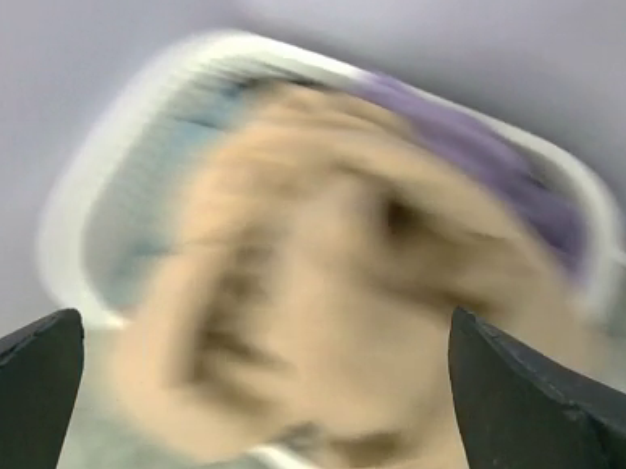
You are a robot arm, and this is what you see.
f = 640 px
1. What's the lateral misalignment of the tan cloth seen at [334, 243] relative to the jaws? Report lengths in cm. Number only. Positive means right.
+2.8
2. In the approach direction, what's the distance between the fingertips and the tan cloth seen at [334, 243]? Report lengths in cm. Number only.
11.4
